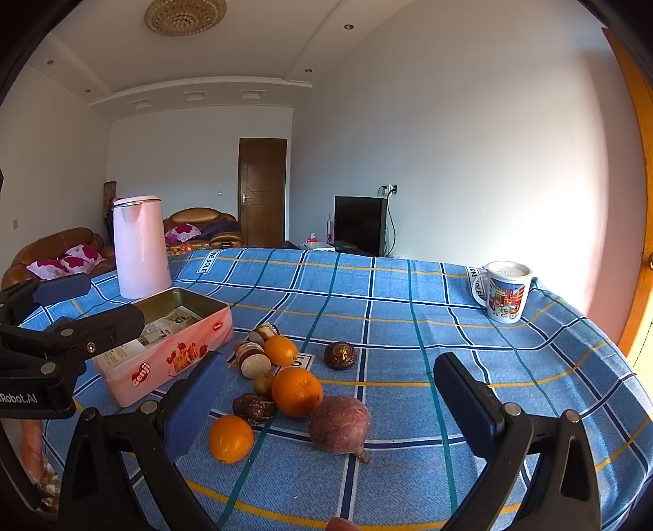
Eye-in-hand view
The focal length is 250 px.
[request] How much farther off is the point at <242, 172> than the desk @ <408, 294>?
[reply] about 353.1 cm
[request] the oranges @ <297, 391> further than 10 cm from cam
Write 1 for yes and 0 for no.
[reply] 1
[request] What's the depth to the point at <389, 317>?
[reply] about 40.6 cm
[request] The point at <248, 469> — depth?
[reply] about 14.5 cm
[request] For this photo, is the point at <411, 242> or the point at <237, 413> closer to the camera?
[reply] the point at <237, 413>
